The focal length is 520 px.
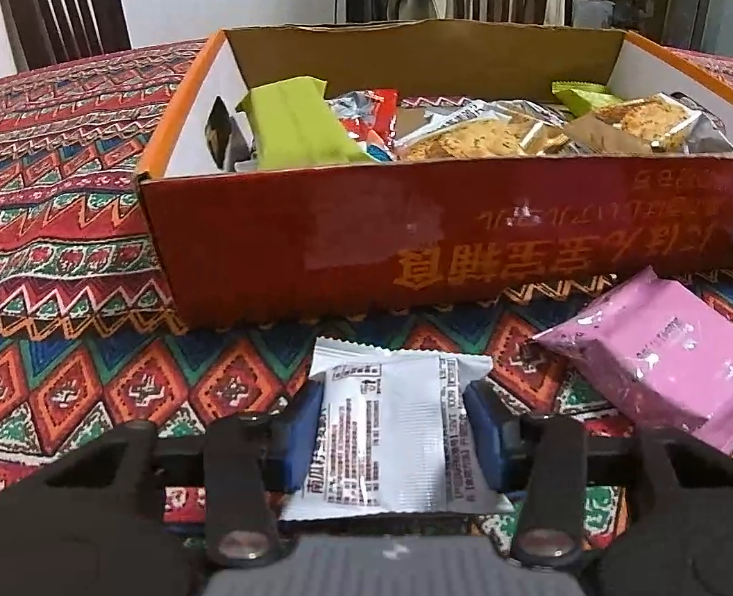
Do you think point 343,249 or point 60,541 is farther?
point 343,249

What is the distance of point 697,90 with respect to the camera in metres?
0.280

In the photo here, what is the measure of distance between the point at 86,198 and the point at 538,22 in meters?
1.585

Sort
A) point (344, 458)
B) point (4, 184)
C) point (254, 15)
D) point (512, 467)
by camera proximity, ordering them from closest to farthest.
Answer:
point (512, 467) → point (344, 458) → point (4, 184) → point (254, 15)

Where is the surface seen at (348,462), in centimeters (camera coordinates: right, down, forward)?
(-0.5, 4.3, 13.3)

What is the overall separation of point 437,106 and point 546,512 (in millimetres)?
345

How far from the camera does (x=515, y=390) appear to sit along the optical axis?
0.180 m

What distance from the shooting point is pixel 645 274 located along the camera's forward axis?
0.205 meters

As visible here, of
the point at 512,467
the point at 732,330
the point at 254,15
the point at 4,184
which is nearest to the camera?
the point at 512,467

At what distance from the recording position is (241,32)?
0.322 metres

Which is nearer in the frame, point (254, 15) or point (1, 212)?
point (1, 212)

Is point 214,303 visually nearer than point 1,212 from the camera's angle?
Yes

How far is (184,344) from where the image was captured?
0.648ft

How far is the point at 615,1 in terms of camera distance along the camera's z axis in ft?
9.983

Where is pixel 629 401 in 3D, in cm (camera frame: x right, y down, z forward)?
(9.1, 3.7, 16.2)

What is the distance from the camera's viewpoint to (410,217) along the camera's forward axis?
0.175 metres

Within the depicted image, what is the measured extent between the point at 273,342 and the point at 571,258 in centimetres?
12.5

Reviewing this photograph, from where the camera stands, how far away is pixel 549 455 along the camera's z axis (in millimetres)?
86

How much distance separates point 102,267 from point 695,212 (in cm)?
28.0

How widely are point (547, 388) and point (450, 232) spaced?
0.067m

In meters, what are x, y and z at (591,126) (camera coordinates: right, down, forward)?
(0.109, -0.083, 0.226)

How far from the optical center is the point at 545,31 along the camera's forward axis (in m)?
0.342

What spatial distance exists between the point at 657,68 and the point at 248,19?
5.497 ft
